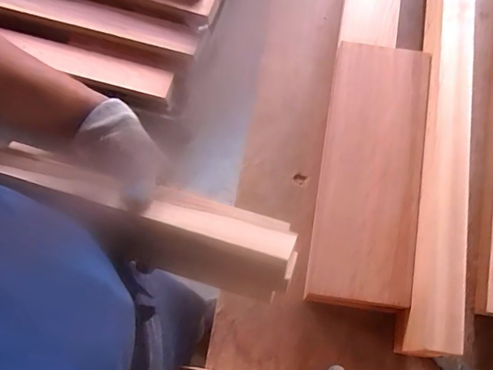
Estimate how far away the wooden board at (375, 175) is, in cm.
62.2
